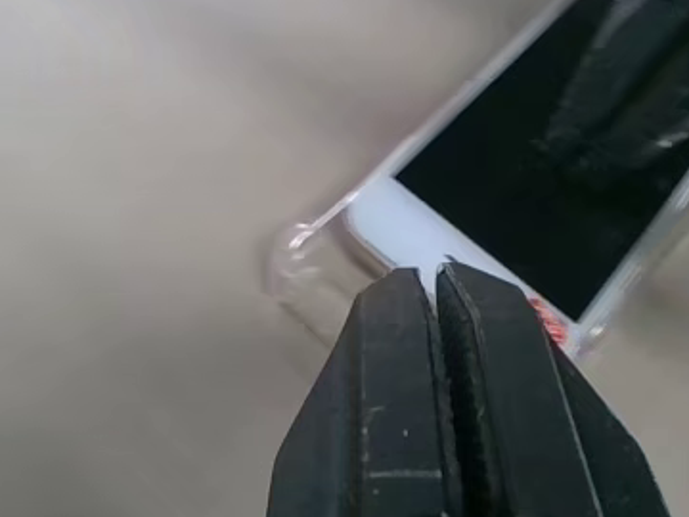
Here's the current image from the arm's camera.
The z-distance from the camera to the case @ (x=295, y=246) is 0.152 m.
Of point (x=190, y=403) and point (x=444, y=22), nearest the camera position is point (x=190, y=403).
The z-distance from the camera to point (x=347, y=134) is 0.169 m.
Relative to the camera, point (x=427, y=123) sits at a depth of 0.174 m.
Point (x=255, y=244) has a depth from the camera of 0.151 m.
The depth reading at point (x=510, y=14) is 0.201 m.
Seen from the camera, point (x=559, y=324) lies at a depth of 0.150 m.
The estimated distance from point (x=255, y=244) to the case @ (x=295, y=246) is 0.008 m.
